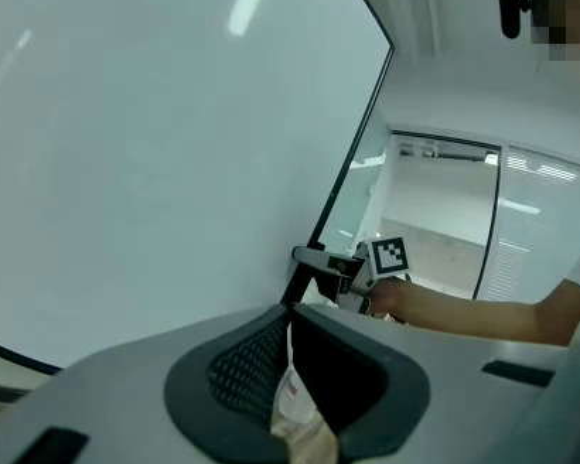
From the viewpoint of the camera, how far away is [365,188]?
1.452 m

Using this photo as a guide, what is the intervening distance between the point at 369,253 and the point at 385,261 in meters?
0.027

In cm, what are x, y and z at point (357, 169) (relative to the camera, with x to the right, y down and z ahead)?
(44.7, -40.9, 133.4)

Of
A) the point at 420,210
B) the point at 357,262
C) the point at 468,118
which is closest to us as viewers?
the point at 357,262

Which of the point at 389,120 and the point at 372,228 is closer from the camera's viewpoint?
the point at 389,120

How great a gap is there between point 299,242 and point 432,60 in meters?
2.395

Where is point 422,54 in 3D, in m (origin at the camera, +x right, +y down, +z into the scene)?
(1.356, -1.732, 1.505)

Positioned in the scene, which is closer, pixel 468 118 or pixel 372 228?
pixel 468 118

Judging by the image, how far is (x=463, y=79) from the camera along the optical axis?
1.274 metres

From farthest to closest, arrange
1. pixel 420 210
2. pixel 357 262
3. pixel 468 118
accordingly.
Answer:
pixel 420 210
pixel 468 118
pixel 357 262

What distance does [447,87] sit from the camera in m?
1.336

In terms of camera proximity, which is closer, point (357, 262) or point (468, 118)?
point (357, 262)

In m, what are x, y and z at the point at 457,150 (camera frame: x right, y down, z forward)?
(2.504, -1.135, 2.557)

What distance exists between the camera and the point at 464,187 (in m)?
2.602

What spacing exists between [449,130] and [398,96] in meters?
0.573

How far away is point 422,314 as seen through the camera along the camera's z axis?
29.5 centimetres

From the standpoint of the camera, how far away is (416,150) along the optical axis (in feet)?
9.683

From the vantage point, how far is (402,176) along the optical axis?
3.139m

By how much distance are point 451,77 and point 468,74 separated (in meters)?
0.169

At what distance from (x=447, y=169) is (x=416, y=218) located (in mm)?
951

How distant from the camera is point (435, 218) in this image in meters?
2.762

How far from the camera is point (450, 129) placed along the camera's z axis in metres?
1.261

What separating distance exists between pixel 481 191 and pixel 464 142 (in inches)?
76.08
